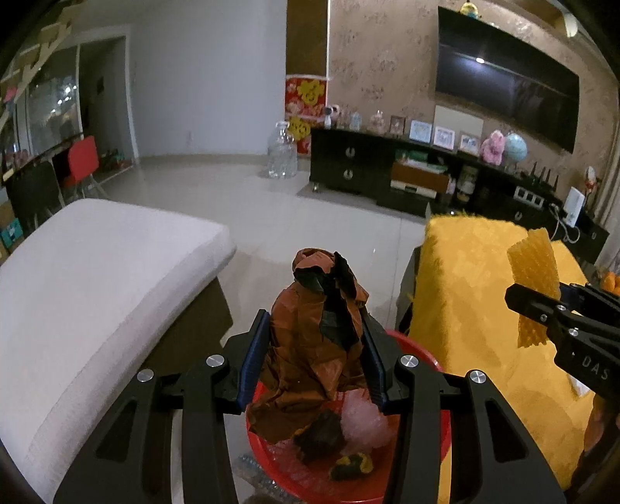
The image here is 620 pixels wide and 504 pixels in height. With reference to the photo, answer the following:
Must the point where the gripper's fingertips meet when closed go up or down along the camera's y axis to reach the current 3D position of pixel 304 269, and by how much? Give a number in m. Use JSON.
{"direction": "up", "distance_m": 0.030}

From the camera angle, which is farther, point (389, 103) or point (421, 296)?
point (389, 103)

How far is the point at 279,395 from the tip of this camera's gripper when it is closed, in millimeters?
49

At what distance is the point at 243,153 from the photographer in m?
2.051

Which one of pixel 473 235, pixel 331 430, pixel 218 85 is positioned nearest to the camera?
pixel 331 430

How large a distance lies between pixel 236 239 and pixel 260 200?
0.424m

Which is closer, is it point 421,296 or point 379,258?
point 421,296

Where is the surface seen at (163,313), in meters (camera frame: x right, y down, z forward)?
(-0.213, 0.080, 0.295)

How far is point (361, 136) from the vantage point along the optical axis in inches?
47.47

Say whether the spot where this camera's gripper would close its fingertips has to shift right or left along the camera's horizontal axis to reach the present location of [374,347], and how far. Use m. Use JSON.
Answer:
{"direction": "right", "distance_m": 0.025}

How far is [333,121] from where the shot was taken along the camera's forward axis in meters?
1.306

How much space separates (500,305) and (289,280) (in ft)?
2.375

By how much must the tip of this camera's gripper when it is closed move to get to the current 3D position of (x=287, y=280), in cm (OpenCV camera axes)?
(-8.7, 4.9, 77.5)

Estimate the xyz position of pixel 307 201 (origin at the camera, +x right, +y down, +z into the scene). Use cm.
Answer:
(-1.5, -34.5, 142.9)

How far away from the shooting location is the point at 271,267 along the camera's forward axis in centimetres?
95.9

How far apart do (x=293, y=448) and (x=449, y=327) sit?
0.275 metres

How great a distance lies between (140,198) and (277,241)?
1426mm

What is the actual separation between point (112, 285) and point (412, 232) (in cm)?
127.8

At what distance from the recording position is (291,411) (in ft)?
0.287

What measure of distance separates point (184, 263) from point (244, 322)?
0.454 metres

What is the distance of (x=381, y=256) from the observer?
103.3cm

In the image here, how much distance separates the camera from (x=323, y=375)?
8.5cm

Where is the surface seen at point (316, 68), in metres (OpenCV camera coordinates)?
(0.042, -1.383, 1.348)

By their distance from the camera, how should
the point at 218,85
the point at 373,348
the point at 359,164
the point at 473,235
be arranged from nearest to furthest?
the point at 373,348 → the point at 473,235 → the point at 359,164 → the point at 218,85

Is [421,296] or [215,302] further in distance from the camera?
[215,302]

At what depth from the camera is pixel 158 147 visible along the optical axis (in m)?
2.349

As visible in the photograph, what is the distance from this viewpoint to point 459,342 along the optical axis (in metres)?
0.256
